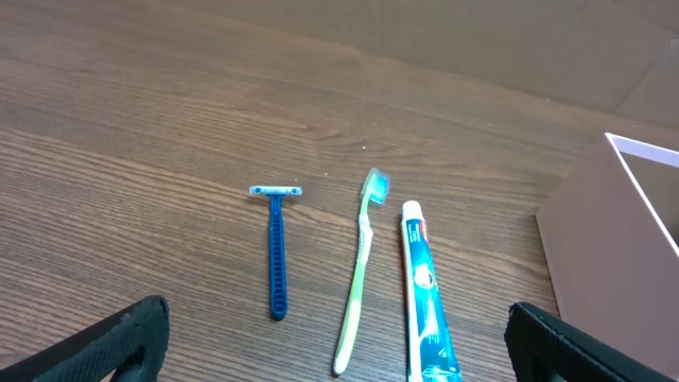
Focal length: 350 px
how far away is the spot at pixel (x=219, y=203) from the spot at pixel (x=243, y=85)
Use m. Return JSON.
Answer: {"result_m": 0.200}
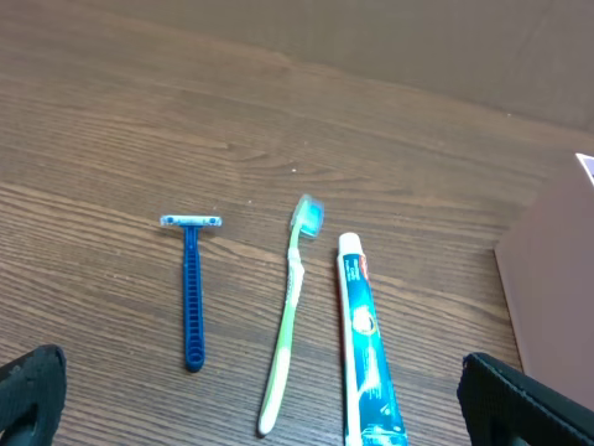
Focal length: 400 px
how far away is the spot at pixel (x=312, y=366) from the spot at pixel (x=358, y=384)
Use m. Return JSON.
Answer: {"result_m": 0.029}
